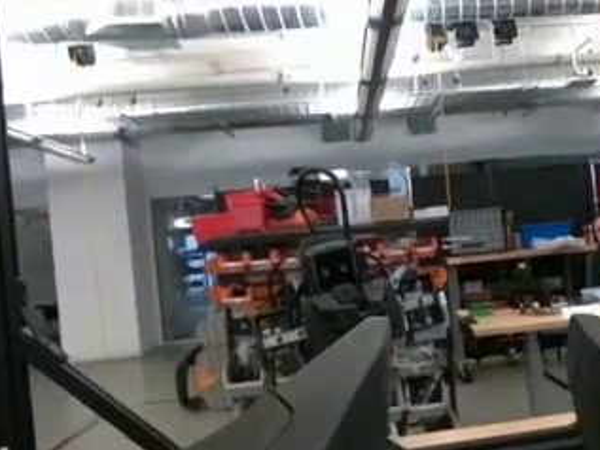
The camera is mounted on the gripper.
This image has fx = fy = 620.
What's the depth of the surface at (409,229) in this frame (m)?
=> 2.096 m
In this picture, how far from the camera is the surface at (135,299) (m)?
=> 4.795 m
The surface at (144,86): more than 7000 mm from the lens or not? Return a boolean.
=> false
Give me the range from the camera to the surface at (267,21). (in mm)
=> 3685 mm
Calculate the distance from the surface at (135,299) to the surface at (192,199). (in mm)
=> 847 mm
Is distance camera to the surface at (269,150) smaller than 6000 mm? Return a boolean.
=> true
